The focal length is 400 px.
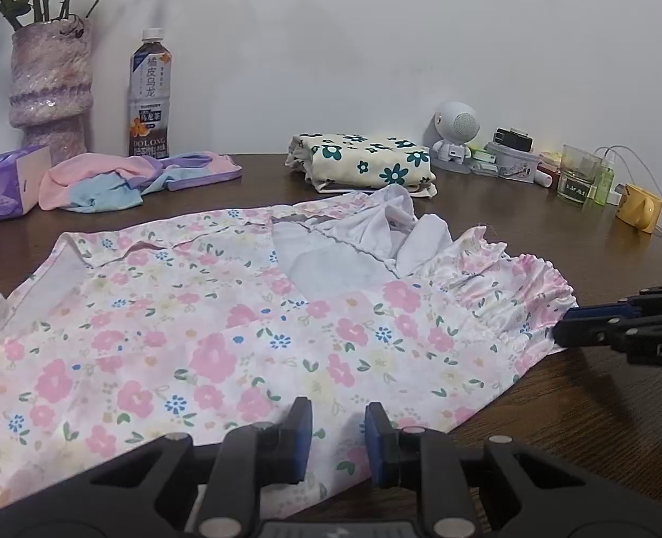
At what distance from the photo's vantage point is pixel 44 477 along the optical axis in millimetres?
113

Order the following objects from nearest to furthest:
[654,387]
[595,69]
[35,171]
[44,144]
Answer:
[654,387] < [35,171] < [44,144] < [595,69]

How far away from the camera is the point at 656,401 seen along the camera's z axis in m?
0.188

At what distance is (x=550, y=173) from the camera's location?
748 millimetres

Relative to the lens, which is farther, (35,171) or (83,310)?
(35,171)

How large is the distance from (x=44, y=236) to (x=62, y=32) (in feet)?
0.980

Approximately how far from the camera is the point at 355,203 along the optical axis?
0.394m

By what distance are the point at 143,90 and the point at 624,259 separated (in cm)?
70.6

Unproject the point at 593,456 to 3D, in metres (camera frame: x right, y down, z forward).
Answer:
(0.133, 0.090, 0.152)

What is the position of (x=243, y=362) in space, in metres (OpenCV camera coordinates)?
(-0.043, 0.045, 0.188)

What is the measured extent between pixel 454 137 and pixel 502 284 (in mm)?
510

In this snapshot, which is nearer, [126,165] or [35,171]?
[35,171]

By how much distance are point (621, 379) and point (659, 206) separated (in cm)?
64.2

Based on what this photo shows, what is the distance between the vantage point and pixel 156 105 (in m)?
0.504

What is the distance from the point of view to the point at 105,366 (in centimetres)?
17.4

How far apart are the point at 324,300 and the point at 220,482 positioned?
166mm

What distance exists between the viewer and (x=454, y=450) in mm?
85

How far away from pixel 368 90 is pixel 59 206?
1.723 ft

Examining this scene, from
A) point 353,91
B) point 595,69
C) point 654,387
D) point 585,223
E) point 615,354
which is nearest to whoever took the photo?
point 654,387

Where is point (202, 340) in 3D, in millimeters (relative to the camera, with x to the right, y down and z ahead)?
(-68, 36, 200)

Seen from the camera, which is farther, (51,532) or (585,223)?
(585,223)

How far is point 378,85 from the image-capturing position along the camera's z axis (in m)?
0.657

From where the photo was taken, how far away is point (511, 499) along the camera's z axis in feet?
0.207
